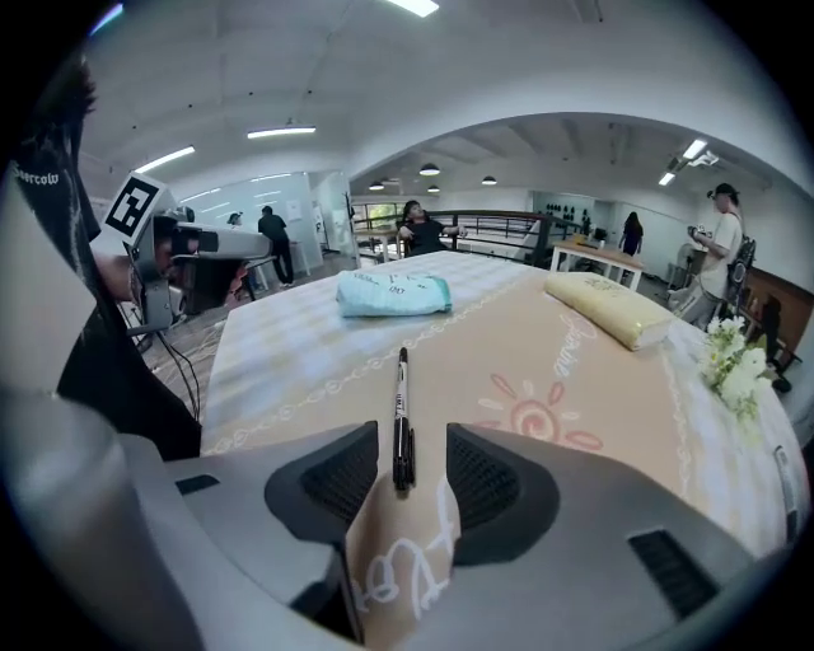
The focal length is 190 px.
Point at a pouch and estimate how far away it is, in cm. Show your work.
Location: (392, 294)
Edge pixels: (336, 294), (449, 291)
Size in pixels = √((449 - 336)² + (294 - 291)²) = 113 px
True size ≈ 18.0 cm
Distance = focal length × true size / size in pixels = 190 × 18.0 / 113 = 30.3 cm
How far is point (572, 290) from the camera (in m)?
0.284
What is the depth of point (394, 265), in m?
0.617
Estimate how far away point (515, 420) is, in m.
0.136
